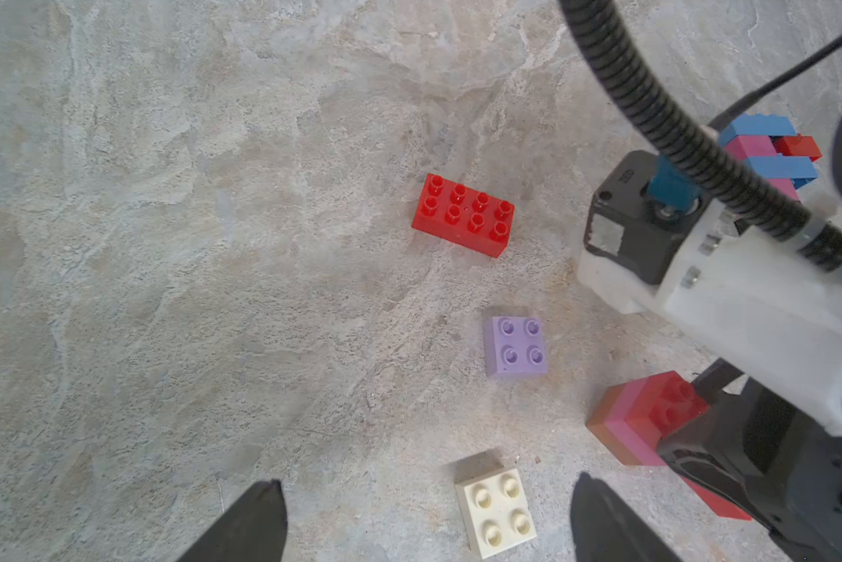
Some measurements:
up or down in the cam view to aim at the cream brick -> Shift down, then it points at the cream brick.
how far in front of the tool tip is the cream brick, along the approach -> Still 6.9 cm.
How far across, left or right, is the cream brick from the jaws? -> Probably 3.3 cm to the right.
